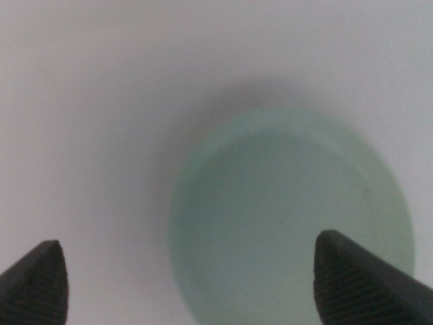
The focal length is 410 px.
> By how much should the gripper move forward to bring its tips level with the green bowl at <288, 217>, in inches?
Depth-wise, along the approach, the green bowl at <288, 217> lies in front of the fingers by 7.3 in.
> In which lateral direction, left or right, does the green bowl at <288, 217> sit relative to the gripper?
To center on the green bowl at <288, 217>, the arm must translate right.
